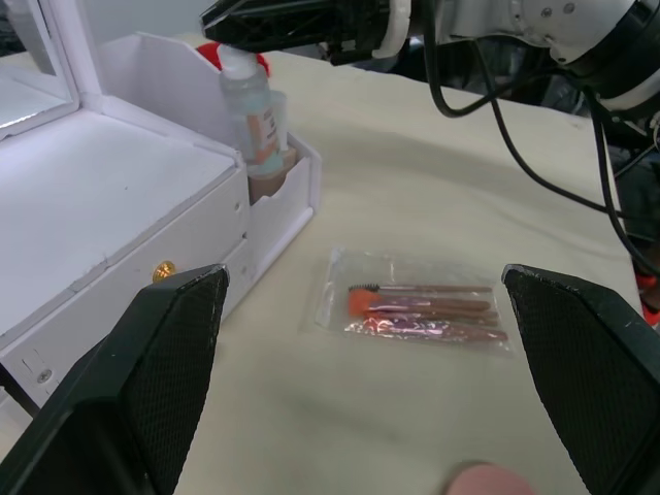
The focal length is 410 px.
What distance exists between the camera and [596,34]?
0.239 m

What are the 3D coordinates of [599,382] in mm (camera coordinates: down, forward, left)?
(23, 66, -44)

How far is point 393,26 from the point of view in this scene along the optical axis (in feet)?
0.738

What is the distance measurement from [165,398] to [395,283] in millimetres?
293

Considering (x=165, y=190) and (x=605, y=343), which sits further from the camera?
(x=165, y=190)

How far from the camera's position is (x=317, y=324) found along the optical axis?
1.013 feet

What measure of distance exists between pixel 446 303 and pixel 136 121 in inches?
10.39

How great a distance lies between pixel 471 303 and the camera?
33.1 centimetres

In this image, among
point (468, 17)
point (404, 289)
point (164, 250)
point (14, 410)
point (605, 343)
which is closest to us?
point (605, 343)

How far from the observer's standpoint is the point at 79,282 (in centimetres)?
16.1

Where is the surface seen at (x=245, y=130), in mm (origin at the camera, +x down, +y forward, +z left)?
(-79, 279, 59)

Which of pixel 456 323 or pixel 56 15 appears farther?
pixel 456 323

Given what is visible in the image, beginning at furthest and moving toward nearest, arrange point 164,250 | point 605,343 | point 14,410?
point 164,250
point 14,410
point 605,343

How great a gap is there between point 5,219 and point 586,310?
234 mm

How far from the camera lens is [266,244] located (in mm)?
318

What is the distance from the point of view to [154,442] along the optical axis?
62mm

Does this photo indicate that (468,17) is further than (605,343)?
Yes

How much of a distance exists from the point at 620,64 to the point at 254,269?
0.900 feet

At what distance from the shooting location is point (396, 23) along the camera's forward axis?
0.734ft

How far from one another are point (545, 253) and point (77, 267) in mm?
373

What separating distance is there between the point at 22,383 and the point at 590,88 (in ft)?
1.160

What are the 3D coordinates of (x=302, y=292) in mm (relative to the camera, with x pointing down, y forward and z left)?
(39, 333, 23)

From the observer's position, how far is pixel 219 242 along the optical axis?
24.2 cm
